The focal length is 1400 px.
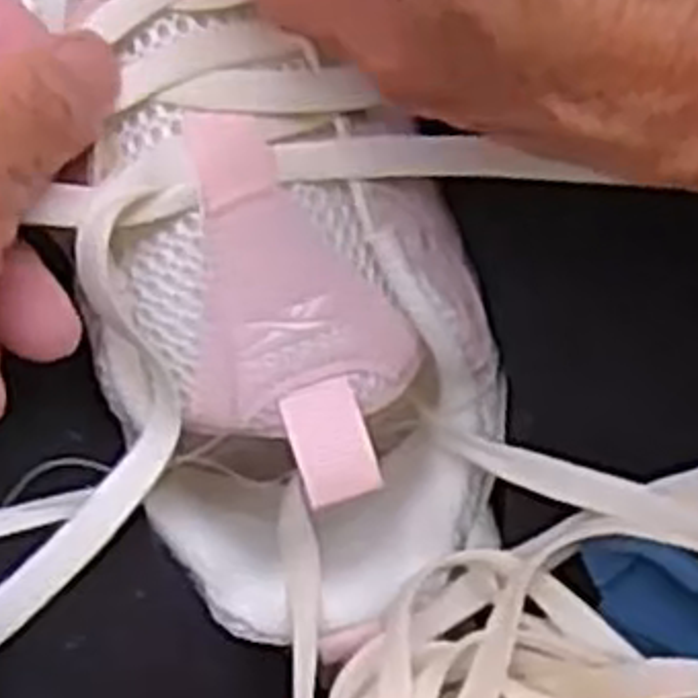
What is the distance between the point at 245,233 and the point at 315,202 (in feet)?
0.053

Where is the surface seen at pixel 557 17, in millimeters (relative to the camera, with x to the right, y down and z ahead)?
(30, -47, 197)

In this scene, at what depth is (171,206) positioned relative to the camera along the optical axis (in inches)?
10.68

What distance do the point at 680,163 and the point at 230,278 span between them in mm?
98

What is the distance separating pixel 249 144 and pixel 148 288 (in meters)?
0.035

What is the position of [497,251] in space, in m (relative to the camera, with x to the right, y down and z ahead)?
(0.031, -0.021, 0.298)

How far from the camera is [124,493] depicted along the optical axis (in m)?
0.283

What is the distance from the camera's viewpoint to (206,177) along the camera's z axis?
271 mm

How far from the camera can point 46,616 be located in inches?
10.85

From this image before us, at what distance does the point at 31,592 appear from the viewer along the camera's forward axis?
0.272m

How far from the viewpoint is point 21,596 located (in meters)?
0.271

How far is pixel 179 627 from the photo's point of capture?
0.978ft

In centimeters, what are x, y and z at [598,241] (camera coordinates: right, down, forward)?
(4.9, -2.2, 27.9)

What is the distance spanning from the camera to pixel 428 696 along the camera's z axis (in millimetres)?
299

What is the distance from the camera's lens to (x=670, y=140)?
205 millimetres
